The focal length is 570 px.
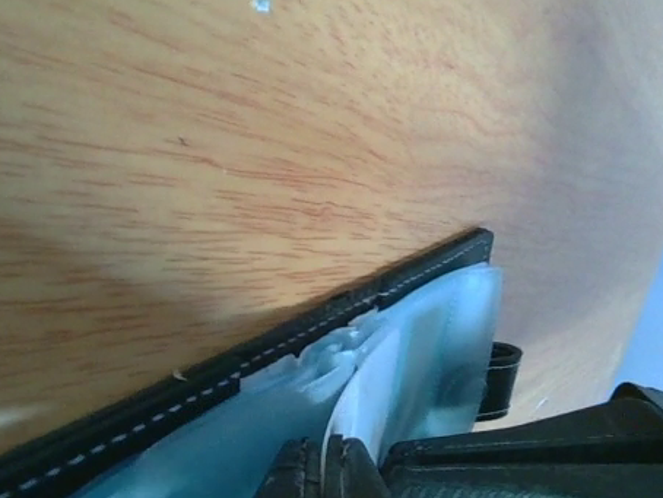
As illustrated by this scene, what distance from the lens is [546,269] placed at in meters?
0.240

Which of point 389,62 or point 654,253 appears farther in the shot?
point 654,253

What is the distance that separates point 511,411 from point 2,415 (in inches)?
9.73

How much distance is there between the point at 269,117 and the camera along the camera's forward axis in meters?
0.084

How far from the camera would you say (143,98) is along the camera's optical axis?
6.6cm

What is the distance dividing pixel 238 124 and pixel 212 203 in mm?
11

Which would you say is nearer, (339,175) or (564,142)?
(339,175)

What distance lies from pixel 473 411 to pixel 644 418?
44 mm

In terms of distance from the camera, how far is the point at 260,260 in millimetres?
92

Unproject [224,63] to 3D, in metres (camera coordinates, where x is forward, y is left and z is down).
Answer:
(0.074, 0.014, -0.024)

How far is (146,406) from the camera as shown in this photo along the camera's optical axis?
0.078m

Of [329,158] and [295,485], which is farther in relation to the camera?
[329,158]

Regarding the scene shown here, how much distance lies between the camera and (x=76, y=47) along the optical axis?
0.058 m

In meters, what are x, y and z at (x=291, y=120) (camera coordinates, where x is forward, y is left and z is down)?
(0.088, 0.006, -0.020)

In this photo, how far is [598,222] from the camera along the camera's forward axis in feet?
0.955

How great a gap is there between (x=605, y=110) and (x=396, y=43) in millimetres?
167

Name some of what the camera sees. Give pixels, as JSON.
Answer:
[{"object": "clear pocket sleeve", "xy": [418, 345]}]

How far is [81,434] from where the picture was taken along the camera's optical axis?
0.071 meters
